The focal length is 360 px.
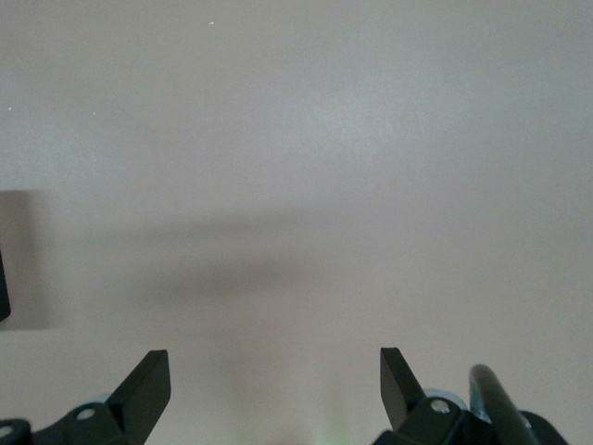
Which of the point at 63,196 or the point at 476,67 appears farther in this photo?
the point at 63,196

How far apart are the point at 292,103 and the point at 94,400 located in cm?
65.4

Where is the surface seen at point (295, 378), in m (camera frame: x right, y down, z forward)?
(-0.007, 0.286, 0.659)

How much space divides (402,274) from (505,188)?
222 mm

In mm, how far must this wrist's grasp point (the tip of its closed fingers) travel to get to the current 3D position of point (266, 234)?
452

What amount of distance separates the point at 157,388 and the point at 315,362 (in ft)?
1.817

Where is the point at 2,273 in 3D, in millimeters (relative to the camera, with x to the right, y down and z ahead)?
(-517, 87, 619)

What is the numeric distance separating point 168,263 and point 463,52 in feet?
1.952

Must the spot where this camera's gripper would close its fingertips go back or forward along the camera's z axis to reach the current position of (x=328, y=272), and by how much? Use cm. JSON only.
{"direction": "forward", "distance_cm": 45.8}

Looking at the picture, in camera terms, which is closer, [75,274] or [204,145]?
[204,145]

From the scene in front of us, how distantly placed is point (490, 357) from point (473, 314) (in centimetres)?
9.1

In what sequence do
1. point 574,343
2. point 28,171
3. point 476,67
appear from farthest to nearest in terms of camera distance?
point 574,343 > point 28,171 > point 476,67

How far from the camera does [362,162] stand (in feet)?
1.931

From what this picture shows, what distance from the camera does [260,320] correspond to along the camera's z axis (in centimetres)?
63.9

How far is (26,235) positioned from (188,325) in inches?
12.60

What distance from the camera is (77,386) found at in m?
0.667

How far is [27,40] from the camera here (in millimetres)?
560

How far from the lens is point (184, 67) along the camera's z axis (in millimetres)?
565

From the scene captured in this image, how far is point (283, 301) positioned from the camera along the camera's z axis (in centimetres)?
63.3

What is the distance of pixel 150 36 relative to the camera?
0.557 meters

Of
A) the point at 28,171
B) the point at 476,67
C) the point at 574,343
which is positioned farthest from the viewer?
the point at 574,343

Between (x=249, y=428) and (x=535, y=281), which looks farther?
(x=249, y=428)

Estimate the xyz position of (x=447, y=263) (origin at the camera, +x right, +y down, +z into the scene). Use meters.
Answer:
(0.256, 0.069, 0.617)

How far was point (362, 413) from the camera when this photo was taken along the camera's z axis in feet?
2.200

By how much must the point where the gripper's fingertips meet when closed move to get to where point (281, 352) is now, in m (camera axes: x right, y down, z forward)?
(-0.021, 0.174, 0.486)

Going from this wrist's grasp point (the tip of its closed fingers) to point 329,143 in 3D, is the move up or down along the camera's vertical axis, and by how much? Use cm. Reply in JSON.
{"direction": "up", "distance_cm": 19.1}

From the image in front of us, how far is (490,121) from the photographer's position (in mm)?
574
